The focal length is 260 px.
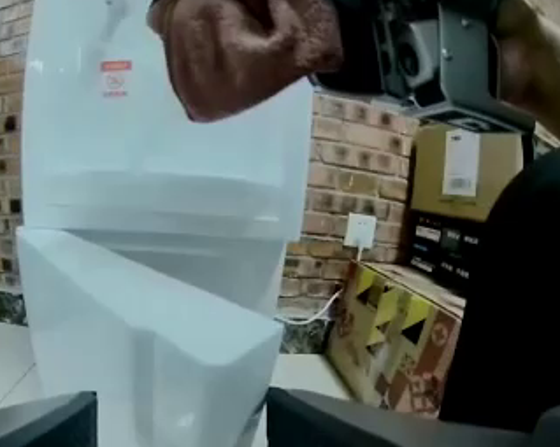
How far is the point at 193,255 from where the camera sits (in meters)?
0.27

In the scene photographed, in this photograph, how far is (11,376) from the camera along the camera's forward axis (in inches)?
12.79

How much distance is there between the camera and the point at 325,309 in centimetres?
76.3

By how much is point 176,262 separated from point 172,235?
1.19 inches

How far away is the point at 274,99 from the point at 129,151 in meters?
0.16

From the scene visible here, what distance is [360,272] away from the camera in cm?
69.2

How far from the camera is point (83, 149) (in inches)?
8.84

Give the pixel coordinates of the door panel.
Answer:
(172,377)

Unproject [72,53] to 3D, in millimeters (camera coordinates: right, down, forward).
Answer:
(-202, -199, 207)

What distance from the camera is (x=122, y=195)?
228 mm

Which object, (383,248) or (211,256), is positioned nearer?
(211,256)

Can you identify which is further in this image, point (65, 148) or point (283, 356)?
point (283, 356)

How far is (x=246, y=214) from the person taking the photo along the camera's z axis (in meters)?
0.27

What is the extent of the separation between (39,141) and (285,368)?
73.3 cm

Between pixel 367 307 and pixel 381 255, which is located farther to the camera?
pixel 381 255

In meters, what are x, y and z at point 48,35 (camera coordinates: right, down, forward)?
(-0.216, -0.214, 0.180)

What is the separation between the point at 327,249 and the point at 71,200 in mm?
643

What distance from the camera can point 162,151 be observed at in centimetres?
25.4
